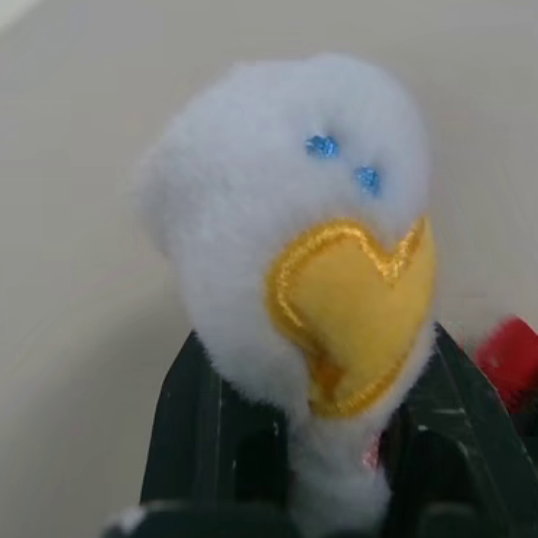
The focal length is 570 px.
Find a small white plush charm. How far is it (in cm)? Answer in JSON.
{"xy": [282, 185], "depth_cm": 6.5}
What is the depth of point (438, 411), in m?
0.064
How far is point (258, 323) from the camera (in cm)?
6.2
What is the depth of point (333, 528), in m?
0.067
